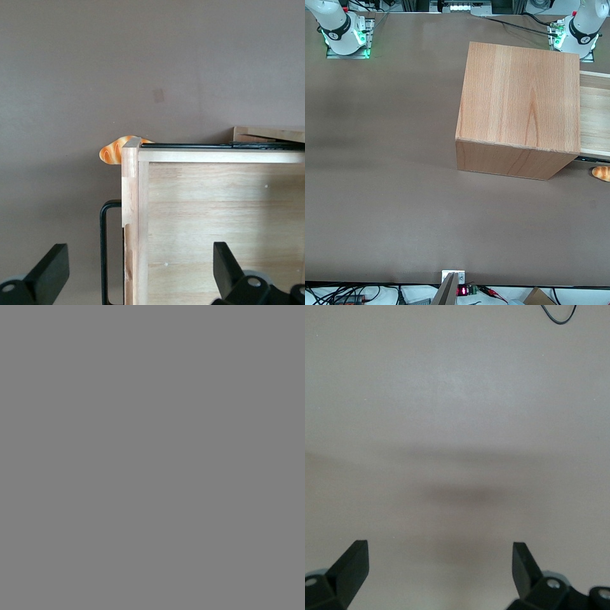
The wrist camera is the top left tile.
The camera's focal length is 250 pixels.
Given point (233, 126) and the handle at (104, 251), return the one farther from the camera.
Point (233, 126)
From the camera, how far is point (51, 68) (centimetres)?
55.3 centimetres
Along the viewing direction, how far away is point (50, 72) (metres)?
0.554 metres
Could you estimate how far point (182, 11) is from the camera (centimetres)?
54.3 centimetres
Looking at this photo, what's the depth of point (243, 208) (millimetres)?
384 millimetres
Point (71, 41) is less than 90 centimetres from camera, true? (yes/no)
Yes
